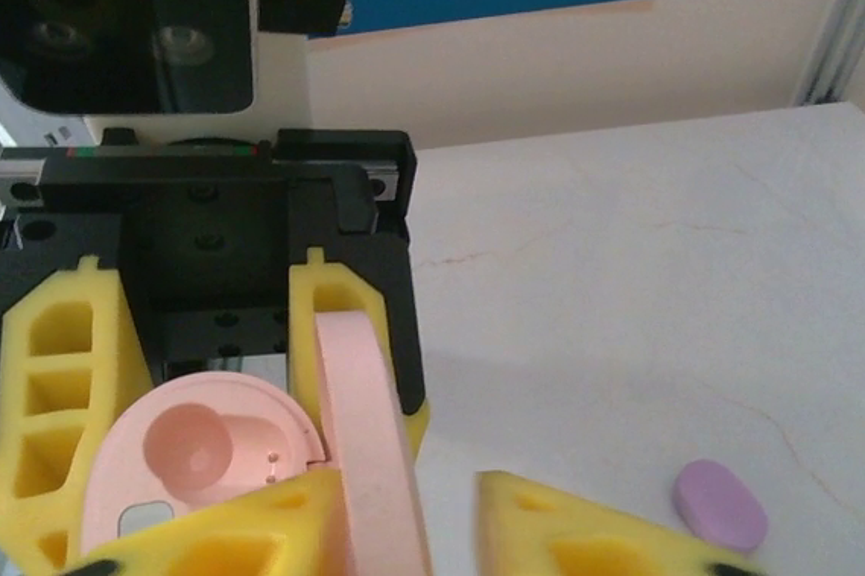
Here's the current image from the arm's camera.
Operator: Give me the in-plane correction for aiming the gripper at the pale purple case at column 718, row 508. I need it in metres.
Robot: 0.196 meters to the right, 0.222 meters down
Operator: how far forward along the gripper's pointing direction is the pale purple case at column 718, row 508 relative to the finger tips
I need it in metres.
Robot: 0.203 meters
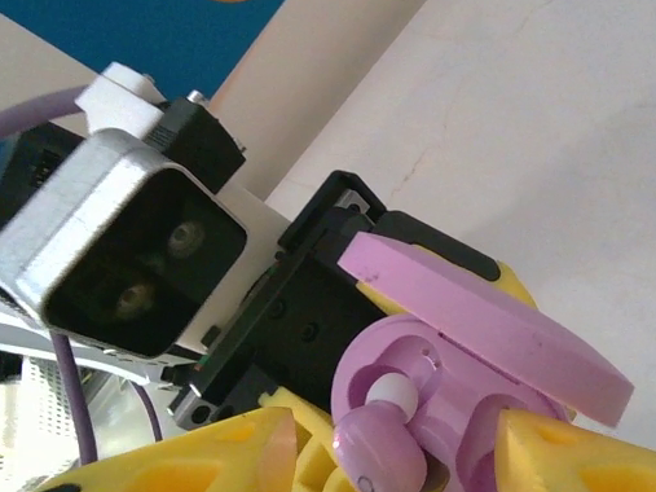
Operator: Give me the in-plane correction for aiming the gripper at the pale purple earbud at column 378, row 451. I need it in metres.
Robot: 0.003 meters to the left, 0.007 meters down
